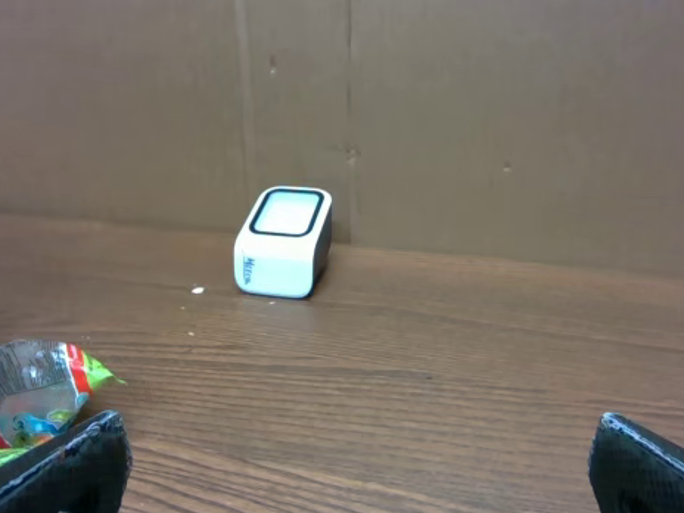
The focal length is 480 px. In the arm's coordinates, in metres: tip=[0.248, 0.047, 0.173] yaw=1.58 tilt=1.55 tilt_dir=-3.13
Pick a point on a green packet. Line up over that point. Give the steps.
Green packet: pixel (18, 397)
Spot straight below the gripper: below the picture
Gap right in the picture ~ -0.220 m
Gap up in the picture ~ 0.166 m
Picture right, in the arm's axes = (cos(yaw), sin(yaw)) = (cos(1.58), sin(1.58)) = (-0.009, 1.000)
Picture up, in the arm's axes = (-sin(yaw), cos(yaw)) = (-1.000, -0.009)
Move = gap right * picture right + gap up * picture up = -0.220 * (-0.009, 1.000) + 0.166 * (-1.000, -0.009) = (-0.164, -0.221) m
Target = tip + move = (0.248, 0.047) + (-0.164, -0.221) = (0.084, -0.174) m
Distance to move = sqrt((-0.164)**2 + (-0.221)**2) = 0.275 m
Lined up already (within 0.02 m)? 0.275 >= 0.02, so no
